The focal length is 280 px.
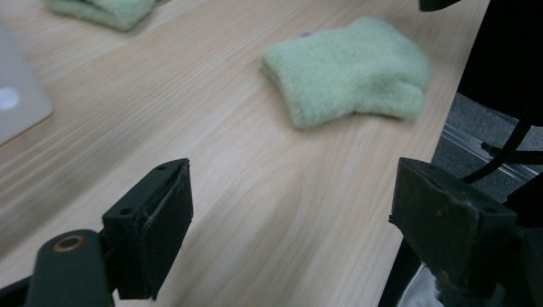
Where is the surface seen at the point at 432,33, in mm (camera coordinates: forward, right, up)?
(247, 144, 108)

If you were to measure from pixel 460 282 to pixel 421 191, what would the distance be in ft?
0.079

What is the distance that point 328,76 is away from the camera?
15.9cm

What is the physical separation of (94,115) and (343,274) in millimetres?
141

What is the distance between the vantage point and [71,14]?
0.550 feet

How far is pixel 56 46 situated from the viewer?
0.155 meters

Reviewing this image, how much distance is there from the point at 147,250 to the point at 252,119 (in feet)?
0.338

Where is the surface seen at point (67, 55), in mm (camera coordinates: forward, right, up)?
(153, -114, 55)

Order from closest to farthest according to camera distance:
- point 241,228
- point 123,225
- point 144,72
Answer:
point 123,225, point 241,228, point 144,72

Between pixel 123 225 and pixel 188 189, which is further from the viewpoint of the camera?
pixel 188 189

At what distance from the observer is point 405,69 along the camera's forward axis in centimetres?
16.9

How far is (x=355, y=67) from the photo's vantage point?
163 millimetres

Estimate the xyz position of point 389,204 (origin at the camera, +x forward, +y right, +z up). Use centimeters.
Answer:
(14.6, 6.2, -2.6)

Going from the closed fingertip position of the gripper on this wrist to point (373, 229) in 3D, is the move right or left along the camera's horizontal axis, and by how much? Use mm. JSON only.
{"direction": "right", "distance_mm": 40}

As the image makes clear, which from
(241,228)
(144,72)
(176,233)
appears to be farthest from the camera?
(144,72)

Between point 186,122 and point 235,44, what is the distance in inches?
2.88

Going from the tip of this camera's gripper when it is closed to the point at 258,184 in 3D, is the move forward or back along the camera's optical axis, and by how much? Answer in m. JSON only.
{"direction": "forward", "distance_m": 0.022}

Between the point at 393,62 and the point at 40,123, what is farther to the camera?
the point at 393,62

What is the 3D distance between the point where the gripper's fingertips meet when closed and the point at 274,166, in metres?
0.031

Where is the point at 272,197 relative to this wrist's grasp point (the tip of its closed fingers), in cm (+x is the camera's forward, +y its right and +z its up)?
(2.0, -0.9, -1.4)

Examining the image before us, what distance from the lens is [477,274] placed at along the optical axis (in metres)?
0.064

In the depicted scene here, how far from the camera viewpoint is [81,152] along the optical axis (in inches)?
4.95

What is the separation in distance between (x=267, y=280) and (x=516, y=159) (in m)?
1.333

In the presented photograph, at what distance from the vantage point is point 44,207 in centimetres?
11.1

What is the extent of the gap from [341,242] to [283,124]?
7.0 cm

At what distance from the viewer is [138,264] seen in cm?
6.2

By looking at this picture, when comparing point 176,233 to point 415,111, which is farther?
point 415,111
